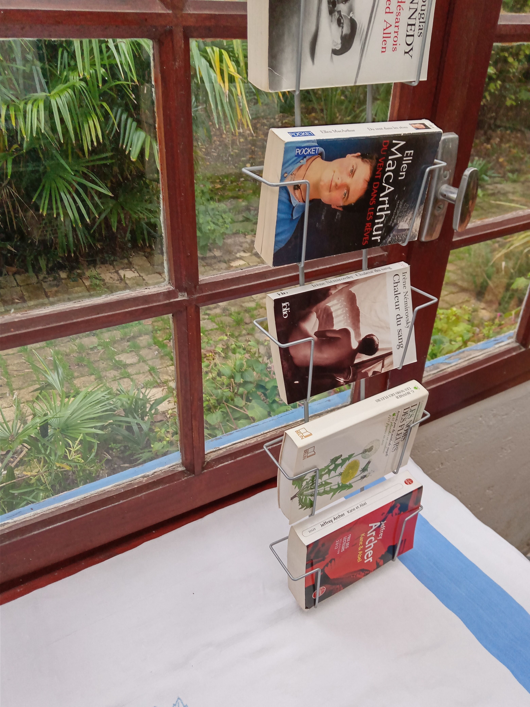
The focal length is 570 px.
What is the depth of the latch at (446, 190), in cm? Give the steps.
Edge pixels: (453, 132), (430, 240)
True size ≈ 14.3 cm
Size in pixels = √((453 − 430)² + (240 − 132)²) = 110 px
Distance = focal length × true size ÷ size in pixels = 570 × 14.3 ÷ 110 = 74.1 cm
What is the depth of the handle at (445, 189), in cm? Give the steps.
Edge pixels: (453, 132), (428, 240)
True size ≈ 14.4 cm
Size in pixels = √((453 − 428)² + (240 − 132)²) = 111 px
Distance = focal length × true size ÷ size in pixels = 570 × 14.4 ÷ 111 = 73.9 cm
